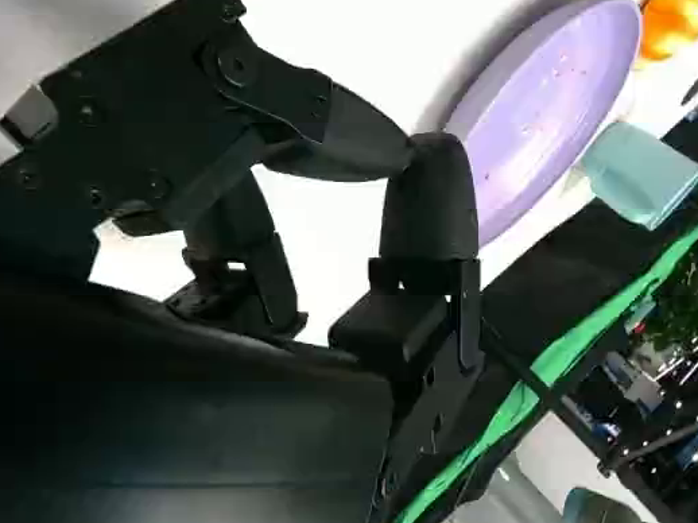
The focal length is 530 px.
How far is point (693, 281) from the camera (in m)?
3.947
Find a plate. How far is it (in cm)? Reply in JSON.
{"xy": [551, 97], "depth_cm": 37.0}
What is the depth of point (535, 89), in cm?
34.6
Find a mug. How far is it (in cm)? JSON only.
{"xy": [642, 171], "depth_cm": 50.7}
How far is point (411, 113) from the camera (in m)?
0.262
